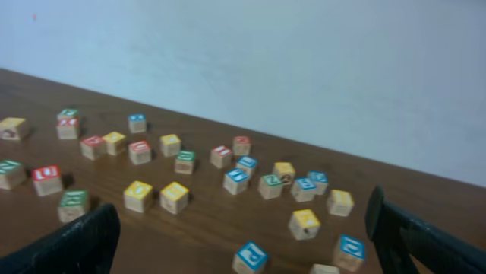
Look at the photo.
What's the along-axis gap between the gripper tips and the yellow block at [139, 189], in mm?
227
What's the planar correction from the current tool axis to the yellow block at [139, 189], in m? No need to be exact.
left: 0.15; down: 0.15
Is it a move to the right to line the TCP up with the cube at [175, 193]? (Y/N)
N
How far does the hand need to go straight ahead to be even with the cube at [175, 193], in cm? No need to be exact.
23
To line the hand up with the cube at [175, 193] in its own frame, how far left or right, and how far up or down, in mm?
left: 100; down: 161
